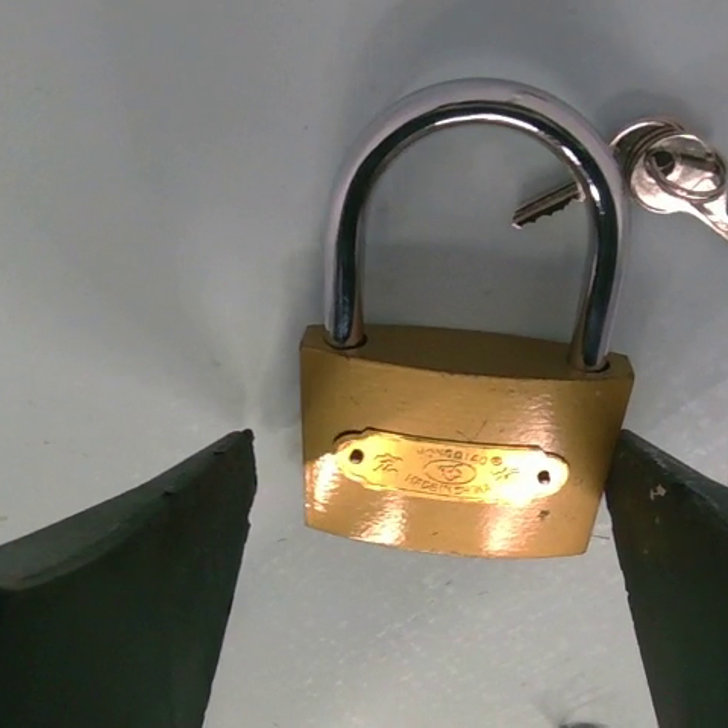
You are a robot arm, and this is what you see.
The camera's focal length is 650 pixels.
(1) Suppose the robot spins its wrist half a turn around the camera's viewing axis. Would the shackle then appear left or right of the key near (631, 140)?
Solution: right
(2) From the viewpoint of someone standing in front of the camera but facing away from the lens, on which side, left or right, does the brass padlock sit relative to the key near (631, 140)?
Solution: left
